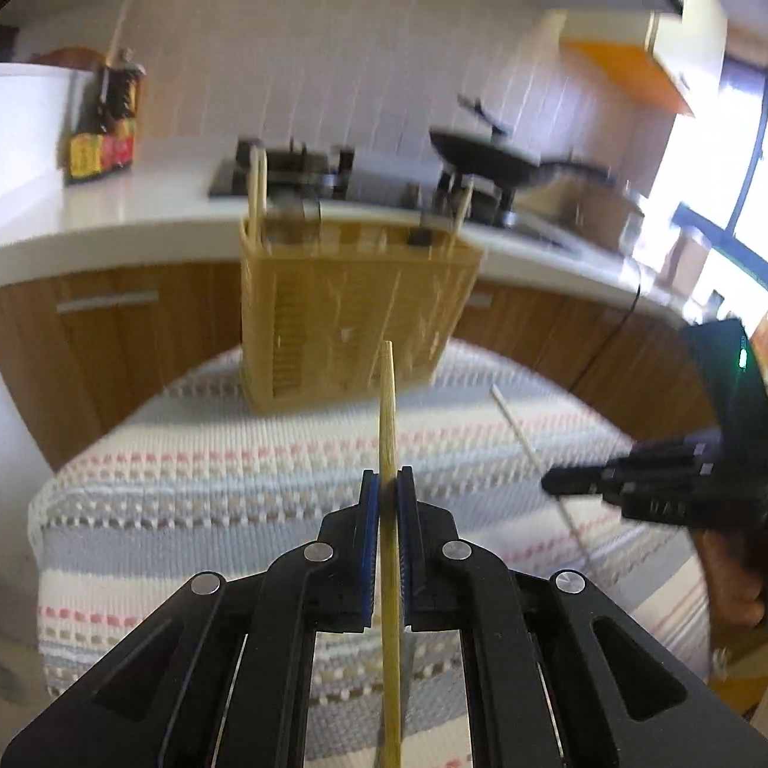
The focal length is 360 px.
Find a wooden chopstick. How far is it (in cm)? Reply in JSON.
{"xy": [387, 414], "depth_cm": 14.5}
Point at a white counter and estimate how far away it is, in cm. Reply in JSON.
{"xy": [154, 201], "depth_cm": 34.7}
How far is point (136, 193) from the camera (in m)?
0.373
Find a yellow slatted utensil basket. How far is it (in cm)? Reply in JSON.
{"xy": [355, 313], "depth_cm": 27.2}
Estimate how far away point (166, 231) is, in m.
0.312
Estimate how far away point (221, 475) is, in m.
0.244
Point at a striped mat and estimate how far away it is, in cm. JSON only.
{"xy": [213, 473], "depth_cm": 24.3}
